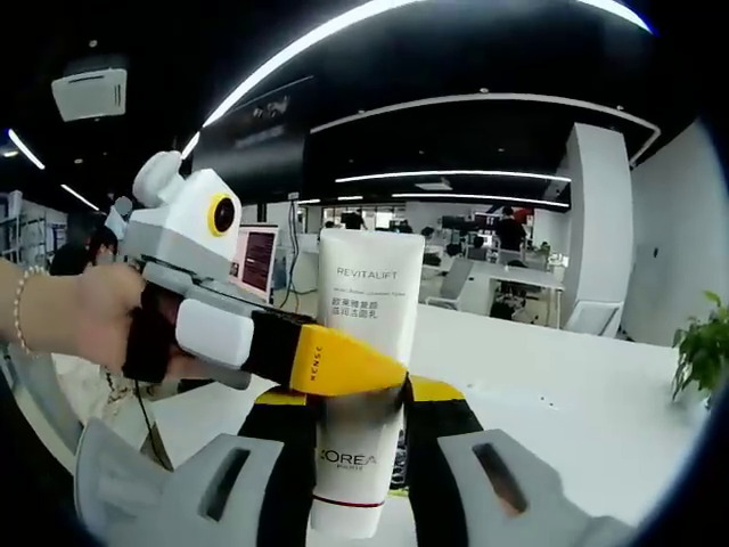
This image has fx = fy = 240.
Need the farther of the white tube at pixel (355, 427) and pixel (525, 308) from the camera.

Pixel (525, 308), it's more distant.

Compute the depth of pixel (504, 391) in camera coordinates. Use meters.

I'd say 0.471 meters.

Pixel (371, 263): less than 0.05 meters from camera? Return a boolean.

False

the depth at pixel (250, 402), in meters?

That's 0.434 meters.

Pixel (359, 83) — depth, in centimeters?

Roughly 212.3 centimeters.

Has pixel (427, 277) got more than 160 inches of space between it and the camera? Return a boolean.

False

